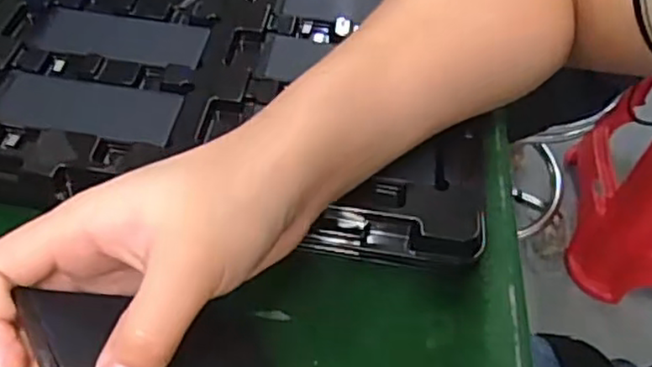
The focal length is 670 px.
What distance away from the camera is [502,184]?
1.134 ft

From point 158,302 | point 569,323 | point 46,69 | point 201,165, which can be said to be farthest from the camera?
point 569,323

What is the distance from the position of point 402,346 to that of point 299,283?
51 mm

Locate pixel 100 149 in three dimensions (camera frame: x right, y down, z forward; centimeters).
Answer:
(-10.8, -1.6, 31.2)

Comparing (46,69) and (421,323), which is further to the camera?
(46,69)

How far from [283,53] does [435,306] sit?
17.1 centimetres

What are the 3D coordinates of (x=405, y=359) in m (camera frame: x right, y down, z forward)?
(0.032, 0.071, 0.280)

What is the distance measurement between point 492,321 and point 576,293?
3.321 ft

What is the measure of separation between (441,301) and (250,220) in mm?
117

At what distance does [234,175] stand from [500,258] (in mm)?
148

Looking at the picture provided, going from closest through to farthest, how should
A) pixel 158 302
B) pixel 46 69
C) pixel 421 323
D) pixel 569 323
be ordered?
pixel 158 302 → pixel 421 323 → pixel 46 69 → pixel 569 323

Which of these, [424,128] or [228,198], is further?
[424,128]

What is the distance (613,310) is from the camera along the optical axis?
3.905 feet

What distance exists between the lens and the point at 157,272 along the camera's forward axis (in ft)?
0.660

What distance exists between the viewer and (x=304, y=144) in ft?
0.776

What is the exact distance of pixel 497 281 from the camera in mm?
307

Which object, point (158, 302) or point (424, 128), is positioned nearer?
point (158, 302)

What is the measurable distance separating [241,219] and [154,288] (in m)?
0.035

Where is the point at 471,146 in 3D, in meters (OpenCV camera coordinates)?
(0.073, -0.019, 0.346)

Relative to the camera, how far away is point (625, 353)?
1179mm

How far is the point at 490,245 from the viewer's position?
31.6 cm

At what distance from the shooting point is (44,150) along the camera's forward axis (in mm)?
307

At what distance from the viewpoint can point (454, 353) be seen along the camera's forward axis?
0.925 ft
